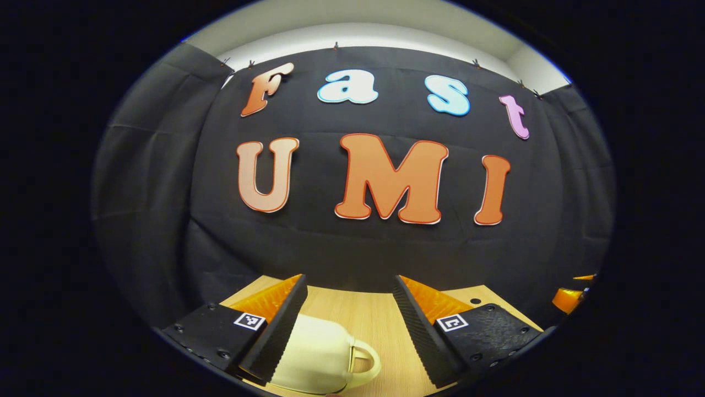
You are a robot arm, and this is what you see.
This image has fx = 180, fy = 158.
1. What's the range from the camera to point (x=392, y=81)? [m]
0.315
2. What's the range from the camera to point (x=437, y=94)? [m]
0.274
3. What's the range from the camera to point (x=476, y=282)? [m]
0.289
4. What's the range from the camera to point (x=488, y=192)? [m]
0.263
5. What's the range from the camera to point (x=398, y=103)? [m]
0.319
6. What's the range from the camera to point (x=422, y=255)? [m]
0.353
